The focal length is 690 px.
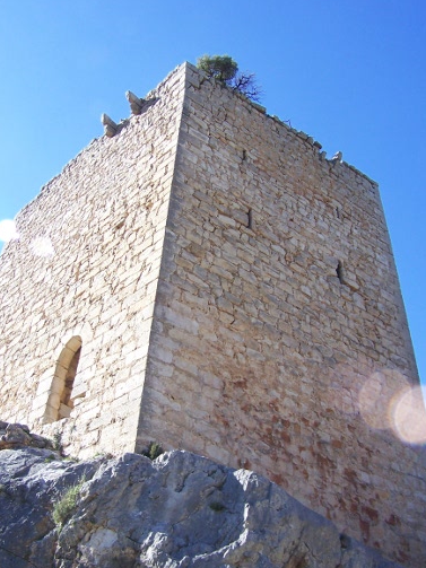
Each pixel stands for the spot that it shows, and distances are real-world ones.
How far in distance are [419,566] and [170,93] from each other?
695 centimetres

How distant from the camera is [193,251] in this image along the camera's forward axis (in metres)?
7.95

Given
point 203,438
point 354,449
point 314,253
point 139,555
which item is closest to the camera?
point 139,555

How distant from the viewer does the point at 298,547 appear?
5418 mm

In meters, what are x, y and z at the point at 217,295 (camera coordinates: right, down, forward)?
(0.05, 0.13, 7.84)

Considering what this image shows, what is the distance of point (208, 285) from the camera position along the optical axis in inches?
307

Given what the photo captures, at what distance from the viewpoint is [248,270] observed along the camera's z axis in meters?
8.47

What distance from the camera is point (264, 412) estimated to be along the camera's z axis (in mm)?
7418

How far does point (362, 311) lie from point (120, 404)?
4425 millimetres

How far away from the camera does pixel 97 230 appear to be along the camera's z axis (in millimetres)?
9357

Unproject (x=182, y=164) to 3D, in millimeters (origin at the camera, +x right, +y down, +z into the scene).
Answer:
(-383, -1494, 8712)

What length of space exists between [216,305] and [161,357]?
120 centimetres

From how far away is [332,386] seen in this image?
332 inches

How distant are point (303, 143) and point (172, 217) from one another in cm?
397

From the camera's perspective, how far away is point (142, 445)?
6.12m

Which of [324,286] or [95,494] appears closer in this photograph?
[95,494]

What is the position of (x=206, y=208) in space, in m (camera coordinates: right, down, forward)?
(-0.08, -0.92, 8.51)

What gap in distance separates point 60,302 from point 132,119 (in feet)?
10.3

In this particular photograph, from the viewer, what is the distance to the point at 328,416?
8104 millimetres

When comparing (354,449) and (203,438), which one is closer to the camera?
(203,438)

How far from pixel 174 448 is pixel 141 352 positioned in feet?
3.37

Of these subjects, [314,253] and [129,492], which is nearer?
[129,492]

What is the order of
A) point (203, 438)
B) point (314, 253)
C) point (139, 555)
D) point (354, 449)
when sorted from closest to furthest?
point (139, 555) < point (203, 438) < point (354, 449) < point (314, 253)
